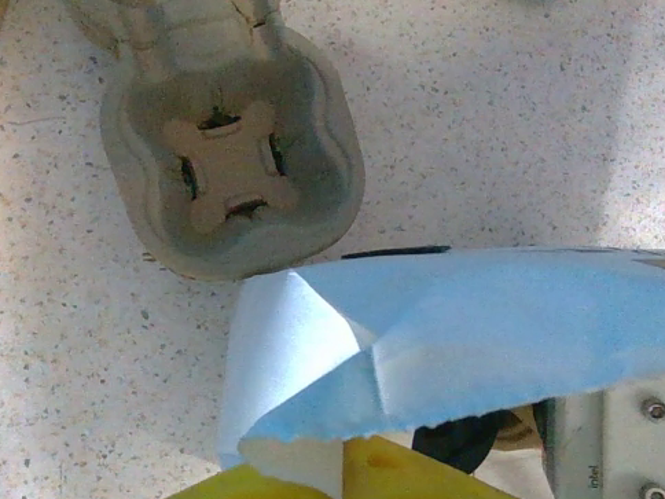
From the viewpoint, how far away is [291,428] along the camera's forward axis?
63 millimetres

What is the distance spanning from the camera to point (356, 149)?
0.241m

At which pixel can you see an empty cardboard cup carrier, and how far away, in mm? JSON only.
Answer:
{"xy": [232, 162], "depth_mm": 270}

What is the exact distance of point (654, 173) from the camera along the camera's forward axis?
381 mm

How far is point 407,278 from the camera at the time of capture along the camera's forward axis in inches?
2.67

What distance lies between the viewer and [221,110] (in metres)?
0.263

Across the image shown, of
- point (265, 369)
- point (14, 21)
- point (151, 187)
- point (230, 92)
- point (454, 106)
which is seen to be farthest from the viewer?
point (454, 106)

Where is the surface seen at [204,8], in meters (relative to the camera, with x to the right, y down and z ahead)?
(-0.054, -0.101, 0.228)

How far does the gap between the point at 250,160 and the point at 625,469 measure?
211 mm

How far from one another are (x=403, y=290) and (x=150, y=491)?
0.276 metres

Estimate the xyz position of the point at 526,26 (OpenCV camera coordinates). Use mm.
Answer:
(131, -150, 362)

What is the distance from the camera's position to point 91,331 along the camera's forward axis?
0.284 metres

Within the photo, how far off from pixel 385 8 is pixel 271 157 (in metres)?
0.138

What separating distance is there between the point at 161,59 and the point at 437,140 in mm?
180

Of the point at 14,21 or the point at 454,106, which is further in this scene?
the point at 454,106

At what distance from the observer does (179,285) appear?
0.296 m

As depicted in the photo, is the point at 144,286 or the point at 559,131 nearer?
the point at 144,286

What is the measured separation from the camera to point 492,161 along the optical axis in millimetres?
350
